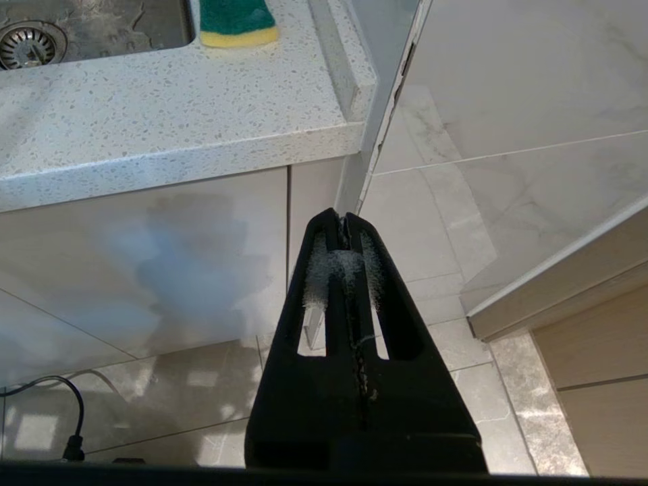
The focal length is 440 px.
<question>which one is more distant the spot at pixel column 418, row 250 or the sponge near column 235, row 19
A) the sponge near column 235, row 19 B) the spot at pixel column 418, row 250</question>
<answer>B) the spot at pixel column 418, row 250</answer>
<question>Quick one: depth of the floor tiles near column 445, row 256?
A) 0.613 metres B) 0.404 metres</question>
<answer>A) 0.613 metres</answer>
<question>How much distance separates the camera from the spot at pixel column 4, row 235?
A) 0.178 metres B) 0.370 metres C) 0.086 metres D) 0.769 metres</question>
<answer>B) 0.370 metres</answer>
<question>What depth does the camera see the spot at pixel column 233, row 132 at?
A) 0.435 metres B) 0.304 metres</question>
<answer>B) 0.304 metres</answer>
